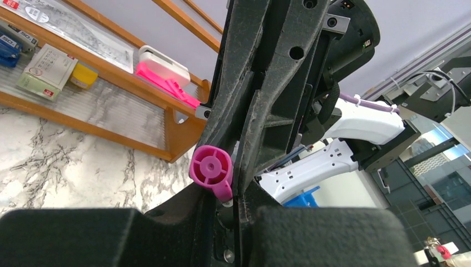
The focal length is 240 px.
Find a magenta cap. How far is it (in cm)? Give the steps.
Pixel: (211, 163)
Edges: (189, 173), (232, 173)
Span in pixels = 232 - 189 = 43 px
Real span ~ 1.6 cm
Depth = focal length * real span / span in pixels = 240 * 1.6 / 43 = 8.9 cm
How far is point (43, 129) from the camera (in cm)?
39.6
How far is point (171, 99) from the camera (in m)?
0.44
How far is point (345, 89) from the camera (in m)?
0.74
